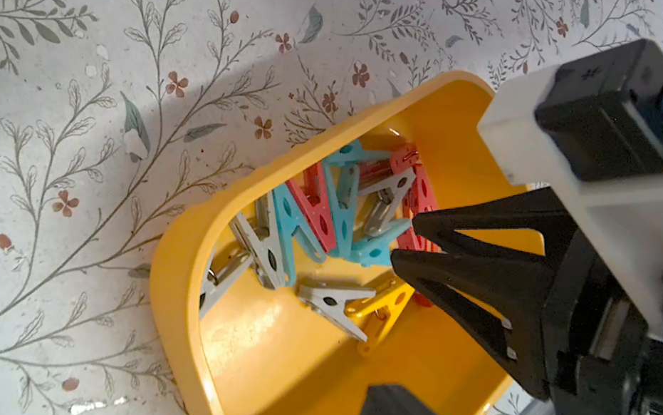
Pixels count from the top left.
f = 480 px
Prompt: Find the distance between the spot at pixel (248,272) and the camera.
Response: 274 mm

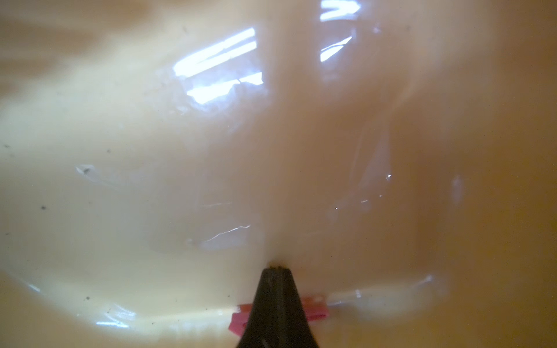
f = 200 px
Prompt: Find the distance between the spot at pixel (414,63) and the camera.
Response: 63 mm

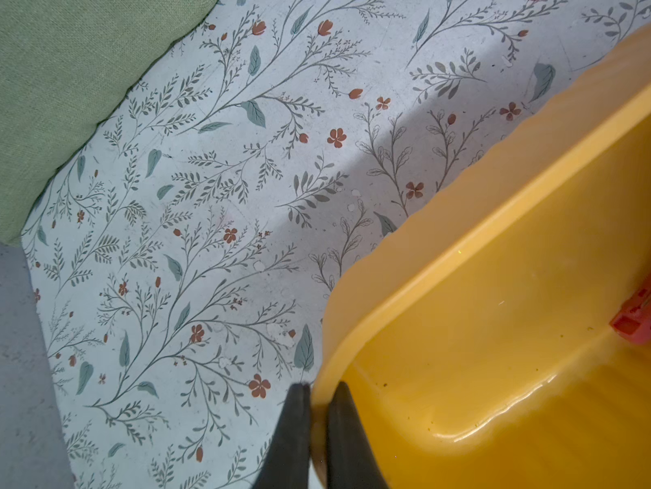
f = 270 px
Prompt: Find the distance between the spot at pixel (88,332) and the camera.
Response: 305 mm

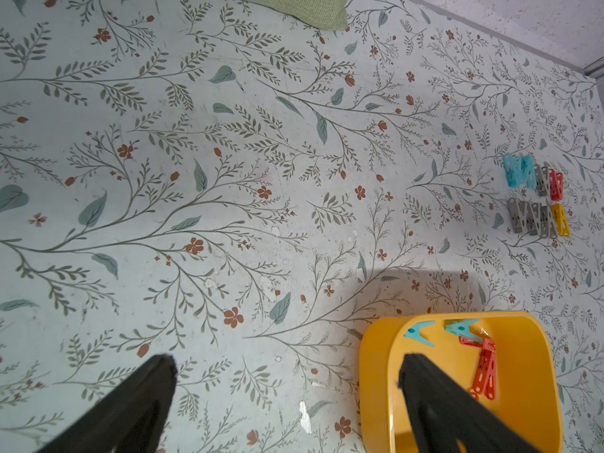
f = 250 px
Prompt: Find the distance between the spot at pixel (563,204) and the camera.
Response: 523 mm

